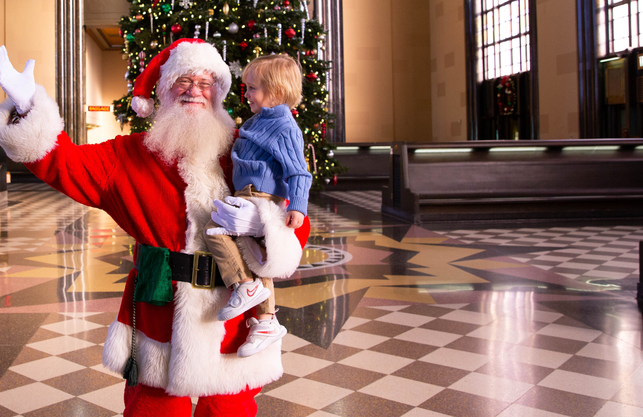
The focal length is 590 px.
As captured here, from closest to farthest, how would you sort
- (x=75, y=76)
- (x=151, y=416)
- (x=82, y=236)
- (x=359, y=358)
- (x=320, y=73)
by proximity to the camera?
(x=151, y=416) < (x=359, y=358) < (x=82, y=236) < (x=320, y=73) < (x=75, y=76)

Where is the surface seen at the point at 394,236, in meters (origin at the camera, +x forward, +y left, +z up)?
(7.50, -0.93, -0.36)

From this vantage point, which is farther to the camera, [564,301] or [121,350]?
[564,301]

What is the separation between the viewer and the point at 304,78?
8060mm

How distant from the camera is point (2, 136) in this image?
147 centimetres

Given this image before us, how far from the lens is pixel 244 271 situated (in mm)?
1561

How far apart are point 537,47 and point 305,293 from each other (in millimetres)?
12131

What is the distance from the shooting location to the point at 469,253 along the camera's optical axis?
20.7 ft

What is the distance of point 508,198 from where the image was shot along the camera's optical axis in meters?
9.17

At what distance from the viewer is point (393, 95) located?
61.7 ft

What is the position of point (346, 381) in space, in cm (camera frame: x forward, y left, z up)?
(286, -12, -84)

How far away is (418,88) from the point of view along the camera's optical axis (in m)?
19.0

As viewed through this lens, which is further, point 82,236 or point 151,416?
point 82,236

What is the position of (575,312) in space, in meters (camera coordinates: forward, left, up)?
(4.05, -1.74, -0.71)

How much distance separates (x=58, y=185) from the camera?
1.57 m

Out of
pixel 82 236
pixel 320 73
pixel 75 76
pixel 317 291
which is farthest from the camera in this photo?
pixel 75 76

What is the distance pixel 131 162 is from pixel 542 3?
14627 millimetres

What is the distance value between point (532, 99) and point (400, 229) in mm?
8265

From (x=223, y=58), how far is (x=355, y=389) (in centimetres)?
608

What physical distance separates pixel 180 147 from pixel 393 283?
351 cm

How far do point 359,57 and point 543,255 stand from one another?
43.9 feet

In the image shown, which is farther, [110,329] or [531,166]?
[531,166]

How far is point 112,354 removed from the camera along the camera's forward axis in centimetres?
160
